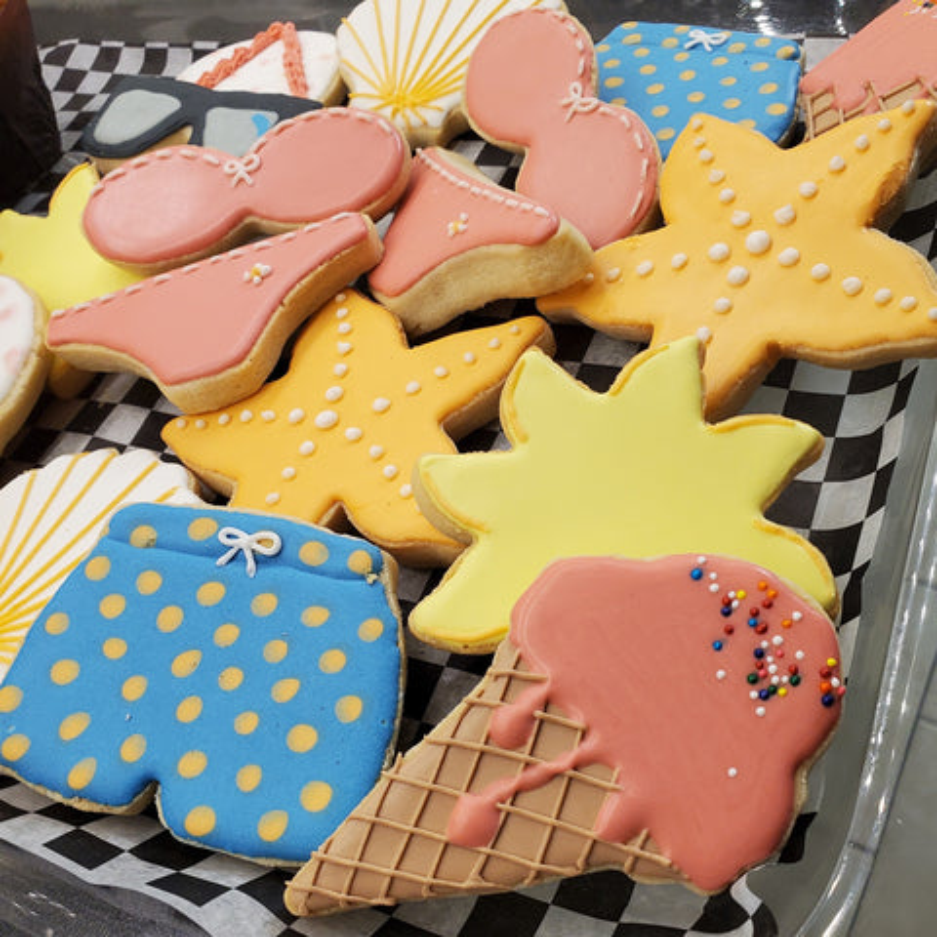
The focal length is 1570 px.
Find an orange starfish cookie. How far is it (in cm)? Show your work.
Position in the image: (356, 424)
Edges: (207, 479), (551, 346)
Apparent span = sqrt((551 - 207)^2 + (479 - 346)^2) = 369 px
Physical span: about 8.8 cm
Depth = focal length * physical span / apparent span = 1570 * 8.8 / 369 = 37.4 cm
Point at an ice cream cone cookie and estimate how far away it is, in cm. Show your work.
Position in the image: (604, 742)
Edges: (287, 895), (834, 633)
Apparent span = sqrt((834 - 287)^2 + (895 - 633)^2) = 607 px
Physical span: about 11.9 cm
Depth = focal length * physical span / apparent span = 1570 * 11.9 / 607 = 30.8 cm
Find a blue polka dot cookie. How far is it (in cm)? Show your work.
Position in the image: (699, 77)
Edges: (600, 67), (797, 88)
Apparent span = sqrt((797 - 600)^2 + (88 - 67)^2) = 198 px
Physical span: about 5.4 cm
Depth = focal length * physical span / apparent span = 1570 * 5.4 / 198 = 42.8 cm
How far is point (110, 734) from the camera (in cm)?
34.2
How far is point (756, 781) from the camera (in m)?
0.302
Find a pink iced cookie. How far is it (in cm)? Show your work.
Position in the image: (219, 313)
Edges: (75, 364), (379, 250)
Apparent span = sqrt((379 - 75)^2 + (364 - 250)^2) = 325 px
Physical span: about 8.1 cm
Depth = focal length * physical span / apparent span = 1570 * 8.1 / 325 = 39.1 cm
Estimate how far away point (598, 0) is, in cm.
51.1
